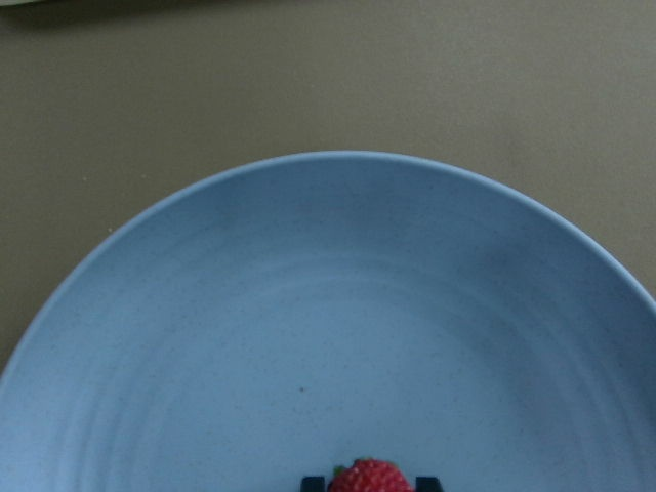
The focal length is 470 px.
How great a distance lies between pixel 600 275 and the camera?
0.14 m

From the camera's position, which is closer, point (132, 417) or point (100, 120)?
point (132, 417)

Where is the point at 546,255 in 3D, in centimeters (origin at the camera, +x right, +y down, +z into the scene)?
(6.8, 0.4, 14.8)

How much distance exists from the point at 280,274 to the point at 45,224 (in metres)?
0.10

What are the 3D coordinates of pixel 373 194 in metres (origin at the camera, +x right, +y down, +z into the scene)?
(0.014, -0.016, 0.155)

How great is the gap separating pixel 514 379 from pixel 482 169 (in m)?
0.08

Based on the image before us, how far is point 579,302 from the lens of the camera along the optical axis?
14.8 centimetres

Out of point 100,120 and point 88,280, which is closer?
point 88,280

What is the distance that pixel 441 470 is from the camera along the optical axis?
157 mm

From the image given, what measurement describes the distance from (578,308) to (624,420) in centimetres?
3.8

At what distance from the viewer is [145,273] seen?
0.16 m

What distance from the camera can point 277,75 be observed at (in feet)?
0.61

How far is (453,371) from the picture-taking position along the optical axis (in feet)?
0.53

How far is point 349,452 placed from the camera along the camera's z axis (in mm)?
159

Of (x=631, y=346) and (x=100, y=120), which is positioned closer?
(x=631, y=346)

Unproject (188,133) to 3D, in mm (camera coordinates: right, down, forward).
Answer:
(-55, -43, 186)

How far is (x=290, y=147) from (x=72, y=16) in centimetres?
11.0

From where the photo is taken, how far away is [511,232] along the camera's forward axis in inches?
5.88

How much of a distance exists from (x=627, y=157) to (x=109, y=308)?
191 millimetres

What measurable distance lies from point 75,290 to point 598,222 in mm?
180

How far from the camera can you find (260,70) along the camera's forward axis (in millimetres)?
188
